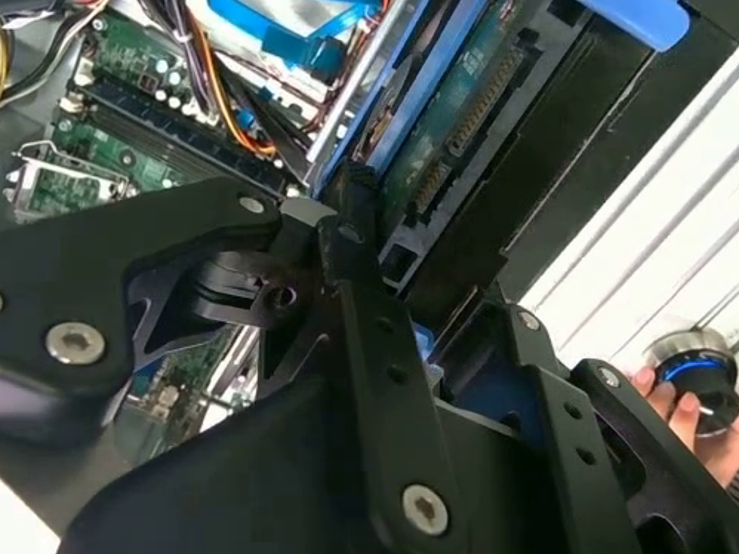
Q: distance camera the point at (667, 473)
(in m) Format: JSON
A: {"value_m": 0.099}
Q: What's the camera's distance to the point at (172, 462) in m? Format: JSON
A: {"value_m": 0.064}
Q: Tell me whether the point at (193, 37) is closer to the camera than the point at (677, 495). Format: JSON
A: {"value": false}
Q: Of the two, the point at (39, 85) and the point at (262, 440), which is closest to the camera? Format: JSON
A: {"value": "point at (262, 440)"}
